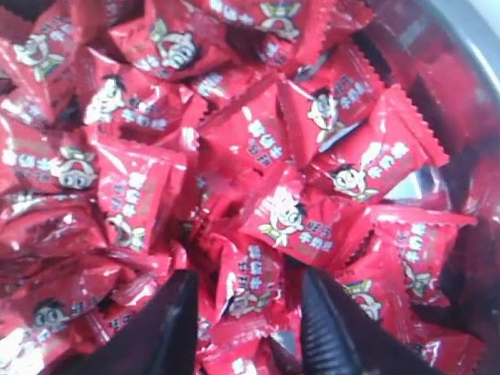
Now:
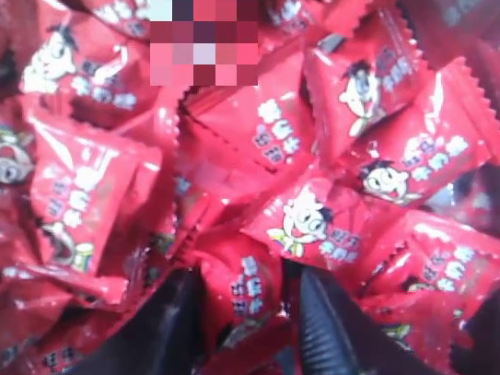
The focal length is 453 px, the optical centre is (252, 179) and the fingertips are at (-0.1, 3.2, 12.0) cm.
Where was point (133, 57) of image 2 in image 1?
[164, 93]
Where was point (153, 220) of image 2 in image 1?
[185, 208]
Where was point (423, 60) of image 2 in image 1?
[379, 81]
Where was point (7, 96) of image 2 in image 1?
[76, 127]
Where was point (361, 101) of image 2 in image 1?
[322, 118]
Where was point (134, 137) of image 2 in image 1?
[167, 147]
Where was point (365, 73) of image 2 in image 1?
[326, 96]
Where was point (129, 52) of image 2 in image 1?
[160, 90]
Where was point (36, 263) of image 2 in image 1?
[106, 245]
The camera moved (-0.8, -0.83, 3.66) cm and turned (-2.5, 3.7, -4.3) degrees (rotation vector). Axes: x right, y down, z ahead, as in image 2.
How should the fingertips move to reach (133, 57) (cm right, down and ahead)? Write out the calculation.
In image 1: (164, 93)
Lens distortion: small
With the camera's turn undone = (164, 93) rotated by (2.5, -3.7, 4.3) degrees = (140, 63)
Parallax in x = 140 - 133 = 7 px, too small to triangulate
Depth ≈ 10.2 cm
Right of the camera = (x - centre x) · depth / focal length = (133 - 252) · 10.2 / 453 = -2.7 cm
Down from the camera = (y - centre y) · depth / focal length = (57 - 179) · 10.2 / 453 = -2.7 cm
From the fingertips = (right, down, depth) - fingertips = (-2.7, -2.7, 10.2) - (-0.1, 3.2, 12.0) = (-2.6, -5.9, -1.8) cm
Between the fingers? no
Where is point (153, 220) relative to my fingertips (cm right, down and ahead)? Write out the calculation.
In image 1: (185, 208)
Lens distortion: small
With the camera's turn undone = (185, 208) rotated by (2.5, -3.7, 4.3) degrees = (154, 182)
Parallax in y = 182 - 220 = -38 px
Pixels from centre = 182 - 179 = 3 px
Depth = (focal length · move down - pixels from centre · move ahead) / parallax = (453 · (-0.83) - 3 · 3.66) / (-38) = (-375.99 - 10.98) / (-38) = -386.97 / (-38) = 10.2 cm
Right of the camera = (x - centre x) · depth / focal length = (153 - 252) · 10.2 / 453 = -2.2 cm
Down from the camera = (y - centre y) · depth / focal length = (220 - 179) · 10.2 / 453 = 0.9 cm
From the fingertips = (right, down, depth) - fingertips = (-2.2, 0.9, 10.2) - (-0.1, 3.2, 12.0) = (-2.1, -2.3, -1.8) cm
Between the fingers? no
